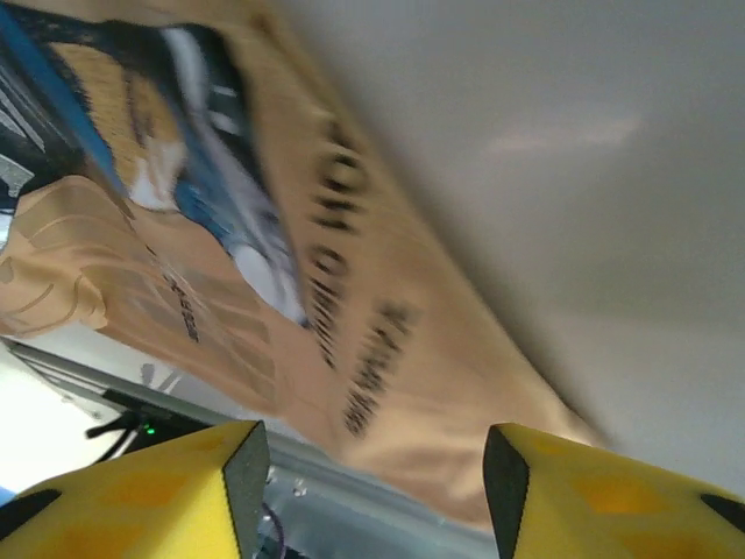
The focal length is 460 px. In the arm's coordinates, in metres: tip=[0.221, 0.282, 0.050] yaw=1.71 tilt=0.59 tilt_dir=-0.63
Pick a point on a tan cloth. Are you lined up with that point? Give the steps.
Tan cloth: pixel (404, 369)
Where the gripper would land: (432, 325)
Error right in the picture ~ -0.005 m
Error up in the picture ~ -0.021 m
Picture right, in the arm's axes = (cos(yaw), sin(yaw)) = (cos(1.71), sin(1.71)) = (-0.139, 0.990)
Picture up, in the arm's axes = (-sin(yaw), cos(yaw)) = (-0.990, -0.139)
Move = error right * picture right + error up * picture up = -0.005 * (-0.139, 0.990) + (-0.021) * (-0.990, -0.139) = (0.021, -0.002) m
New position = tip + move = (0.221, 0.282) + (0.021, -0.002) = (0.242, 0.280) m
Distance to move = sqrt(0.021**2 + (-0.002)**2) = 0.021 m
Lined up (within 0.02 m)? 0.021 >= 0.02, so no
